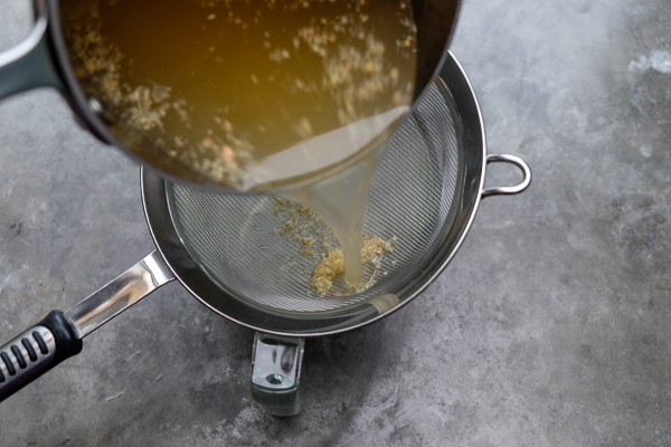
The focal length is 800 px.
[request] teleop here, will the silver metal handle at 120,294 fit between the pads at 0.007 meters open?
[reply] no
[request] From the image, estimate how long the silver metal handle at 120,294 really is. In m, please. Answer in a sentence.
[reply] That's around 0.065 meters.
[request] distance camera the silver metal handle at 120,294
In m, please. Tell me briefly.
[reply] Roughly 0.478 meters from the viewpoint.
